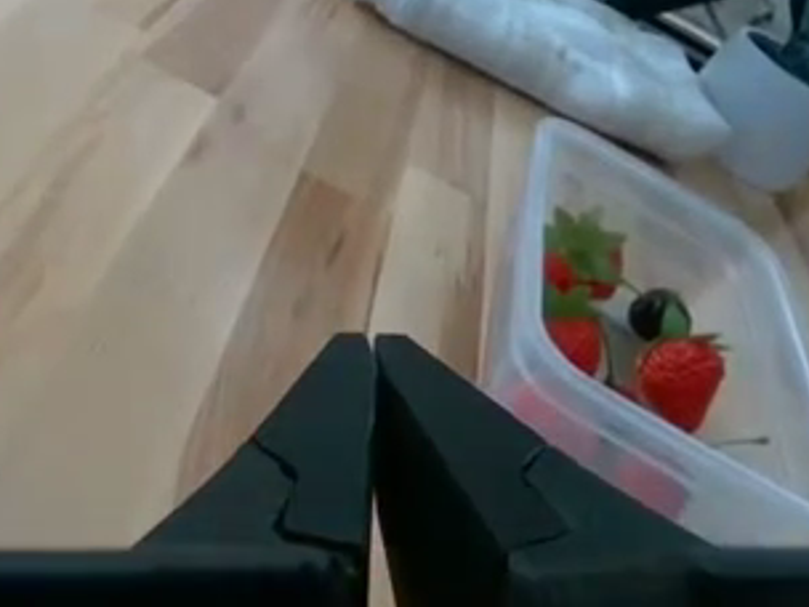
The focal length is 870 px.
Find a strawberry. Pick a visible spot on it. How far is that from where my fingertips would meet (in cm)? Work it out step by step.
Where the fingertips would meet: pixel (387, 380), depth ≈ 11.0 cm
Strawberry: pixel (682, 368), depth ≈ 32.9 cm
Ahead = object depth − fingertip depth = 32.9 − 11.0 = 21.9 cm
Right of the fingertips ≈ 13.4 cm
Down from the fingertips ≈ 3.4 cm
Distance = √(ahead² + right² + down²) = √(21.9² + 13.4² + 3.4²) = 25.9 cm
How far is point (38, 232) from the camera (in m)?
0.271
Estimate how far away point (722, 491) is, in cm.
25.2
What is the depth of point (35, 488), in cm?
21.0
